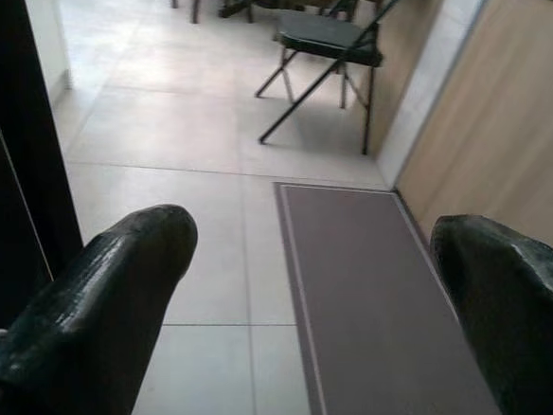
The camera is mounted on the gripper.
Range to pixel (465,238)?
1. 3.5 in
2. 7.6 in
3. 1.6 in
1
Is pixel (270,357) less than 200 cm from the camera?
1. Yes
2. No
1
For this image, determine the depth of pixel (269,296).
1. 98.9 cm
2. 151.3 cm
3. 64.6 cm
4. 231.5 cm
1
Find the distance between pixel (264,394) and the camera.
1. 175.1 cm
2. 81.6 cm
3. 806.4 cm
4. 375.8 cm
2
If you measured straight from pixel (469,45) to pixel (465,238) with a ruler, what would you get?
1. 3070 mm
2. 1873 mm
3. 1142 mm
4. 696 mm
3
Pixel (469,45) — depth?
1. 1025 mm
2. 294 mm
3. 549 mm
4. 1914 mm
1
